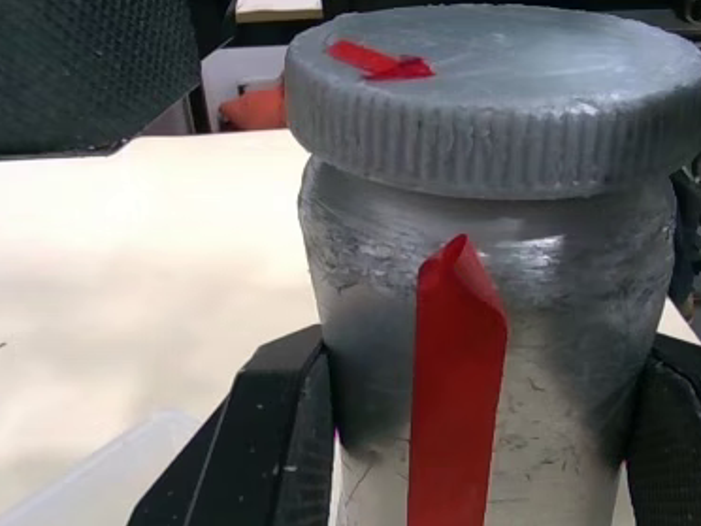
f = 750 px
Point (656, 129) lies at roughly 0.066 meters from the camera.
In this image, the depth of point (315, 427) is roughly 0.081 meters.
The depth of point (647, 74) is 0.070 meters.
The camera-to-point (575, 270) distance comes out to 0.070 meters.
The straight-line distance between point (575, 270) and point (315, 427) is 0.032 meters.
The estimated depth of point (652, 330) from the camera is 0.081 meters.
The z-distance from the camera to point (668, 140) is 0.067 meters.
